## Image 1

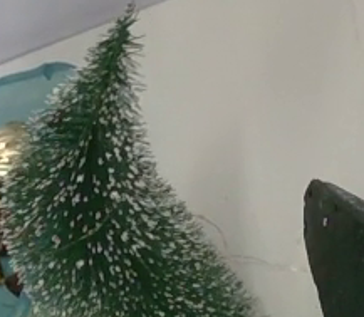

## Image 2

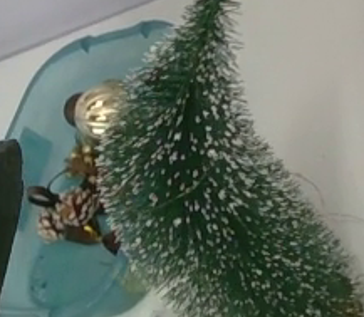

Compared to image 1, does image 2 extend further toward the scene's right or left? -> left
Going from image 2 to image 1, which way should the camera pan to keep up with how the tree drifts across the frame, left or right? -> left
